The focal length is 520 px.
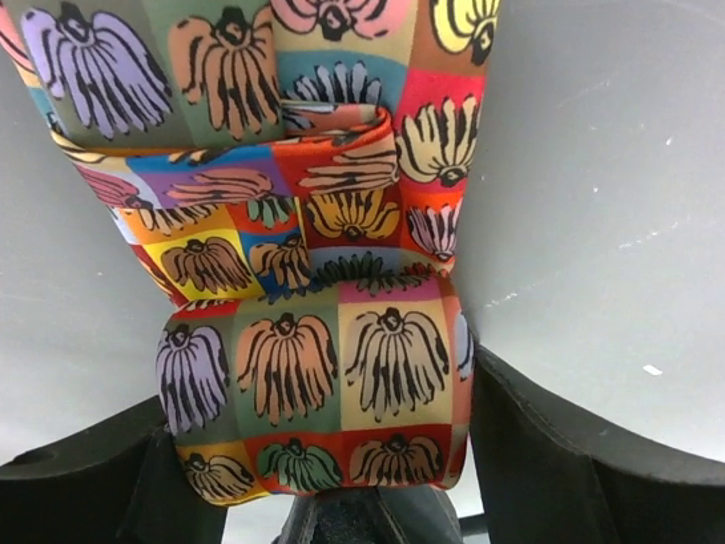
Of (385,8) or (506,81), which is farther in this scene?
(506,81)

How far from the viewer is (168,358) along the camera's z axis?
9.2 centimetres

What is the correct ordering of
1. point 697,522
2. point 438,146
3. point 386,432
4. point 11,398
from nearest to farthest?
point 697,522, point 438,146, point 386,432, point 11,398

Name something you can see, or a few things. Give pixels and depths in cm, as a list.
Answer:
- small roll (318,395): 9.0 cm

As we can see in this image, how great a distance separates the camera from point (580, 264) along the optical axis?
0.113 m

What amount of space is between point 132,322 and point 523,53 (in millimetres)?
109

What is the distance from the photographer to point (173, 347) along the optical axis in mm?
92

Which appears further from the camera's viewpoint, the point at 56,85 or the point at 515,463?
the point at 515,463

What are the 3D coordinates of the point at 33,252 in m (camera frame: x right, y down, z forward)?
(-0.070, -0.004, 0.109)

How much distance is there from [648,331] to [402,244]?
0.283ft

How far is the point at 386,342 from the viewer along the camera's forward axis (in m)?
0.090

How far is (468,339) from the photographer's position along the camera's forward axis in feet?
0.306

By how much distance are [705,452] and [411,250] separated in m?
0.200

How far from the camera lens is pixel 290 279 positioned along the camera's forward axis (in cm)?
9.2

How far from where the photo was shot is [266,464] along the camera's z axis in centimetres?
9.5

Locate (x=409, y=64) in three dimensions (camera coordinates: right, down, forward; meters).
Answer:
(0.005, -0.024, 0.062)

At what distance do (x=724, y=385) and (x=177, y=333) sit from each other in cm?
16.4

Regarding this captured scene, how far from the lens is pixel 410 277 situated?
0.307 ft
